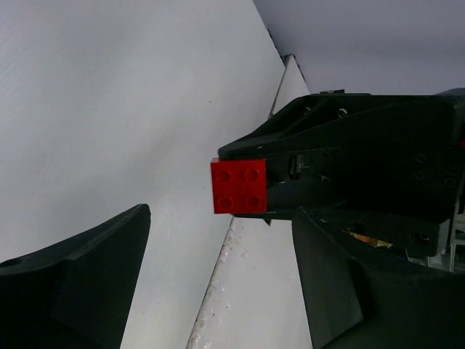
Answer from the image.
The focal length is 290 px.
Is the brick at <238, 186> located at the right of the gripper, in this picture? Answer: Yes.
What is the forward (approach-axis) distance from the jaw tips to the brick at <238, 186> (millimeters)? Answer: 19
